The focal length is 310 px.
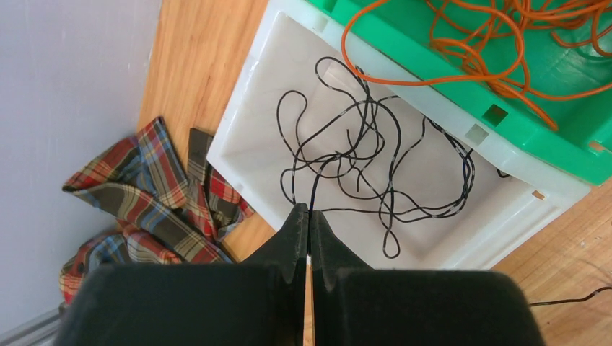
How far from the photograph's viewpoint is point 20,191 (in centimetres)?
33.6

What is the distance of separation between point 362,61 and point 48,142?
35.4 cm

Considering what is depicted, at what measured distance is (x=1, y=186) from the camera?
31.9cm

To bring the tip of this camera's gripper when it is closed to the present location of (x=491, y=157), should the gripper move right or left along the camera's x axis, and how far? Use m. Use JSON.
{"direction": "right", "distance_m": 0.073}

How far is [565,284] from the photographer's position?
18.7 centimetres

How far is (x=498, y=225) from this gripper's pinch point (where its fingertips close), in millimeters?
98

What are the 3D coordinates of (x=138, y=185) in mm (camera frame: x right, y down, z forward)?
(-213, 12, 380)

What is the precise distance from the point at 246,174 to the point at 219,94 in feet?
0.439

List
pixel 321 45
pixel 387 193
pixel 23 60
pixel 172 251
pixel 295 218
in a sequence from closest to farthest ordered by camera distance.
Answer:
pixel 295 218 < pixel 321 45 < pixel 387 193 < pixel 23 60 < pixel 172 251

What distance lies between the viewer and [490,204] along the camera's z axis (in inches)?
6.91

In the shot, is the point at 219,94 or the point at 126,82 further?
the point at 126,82

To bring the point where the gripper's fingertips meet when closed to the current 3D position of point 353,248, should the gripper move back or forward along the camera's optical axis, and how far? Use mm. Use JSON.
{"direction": "forward", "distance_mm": 59}

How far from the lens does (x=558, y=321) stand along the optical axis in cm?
19.3

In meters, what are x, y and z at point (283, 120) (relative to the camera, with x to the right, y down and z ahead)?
(-0.022, -0.043, 0.238)

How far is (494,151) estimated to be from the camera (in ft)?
0.406

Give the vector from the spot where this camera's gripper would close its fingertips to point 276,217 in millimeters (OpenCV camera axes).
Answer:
(-21, 7, 47)

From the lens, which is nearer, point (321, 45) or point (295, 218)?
point (295, 218)

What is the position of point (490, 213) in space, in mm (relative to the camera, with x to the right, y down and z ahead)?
(96, 20, 165)

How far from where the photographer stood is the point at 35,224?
37.5 centimetres

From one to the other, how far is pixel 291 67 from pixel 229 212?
178 millimetres

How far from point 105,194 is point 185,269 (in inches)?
16.99

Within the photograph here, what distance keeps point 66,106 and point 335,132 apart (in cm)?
28.3

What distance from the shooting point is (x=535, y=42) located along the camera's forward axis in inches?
6.51

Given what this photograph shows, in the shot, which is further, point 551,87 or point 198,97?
point 198,97

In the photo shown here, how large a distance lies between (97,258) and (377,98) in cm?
40.0

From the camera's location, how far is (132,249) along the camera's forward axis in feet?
1.188

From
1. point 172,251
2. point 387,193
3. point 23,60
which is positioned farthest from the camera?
point 172,251
